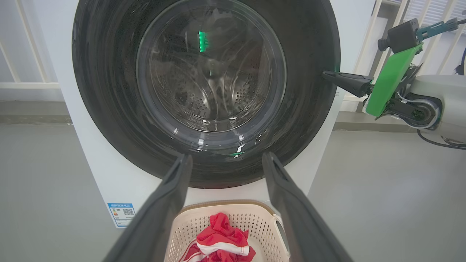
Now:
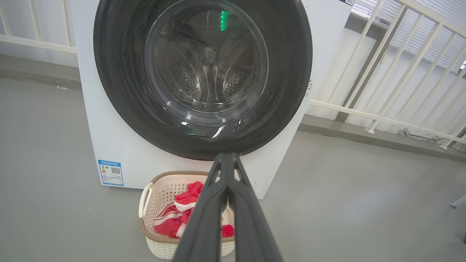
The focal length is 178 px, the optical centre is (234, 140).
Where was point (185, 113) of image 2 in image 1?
[196, 139]
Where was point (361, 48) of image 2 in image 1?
[374, 31]
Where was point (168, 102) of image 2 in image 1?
[175, 130]
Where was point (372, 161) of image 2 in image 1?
[410, 151]
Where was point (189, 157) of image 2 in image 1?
[206, 188]
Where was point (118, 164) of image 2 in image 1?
[130, 205]
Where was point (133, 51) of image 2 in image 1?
[123, 79]
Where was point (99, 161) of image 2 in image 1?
[109, 204]
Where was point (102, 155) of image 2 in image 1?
[110, 198]
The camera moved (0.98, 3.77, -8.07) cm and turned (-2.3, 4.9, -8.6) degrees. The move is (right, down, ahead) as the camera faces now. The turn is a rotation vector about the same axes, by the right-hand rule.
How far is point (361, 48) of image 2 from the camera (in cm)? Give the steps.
Match in image 1: (374, 31)
Lens distortion: too large to triangulate
Depth by eye ≈ 145.1 cm
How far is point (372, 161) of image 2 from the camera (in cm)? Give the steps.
Match in image 1: (410, 151)
Lens distortion: too large to triangulate
Depth by eye ≈ 134.9 cm
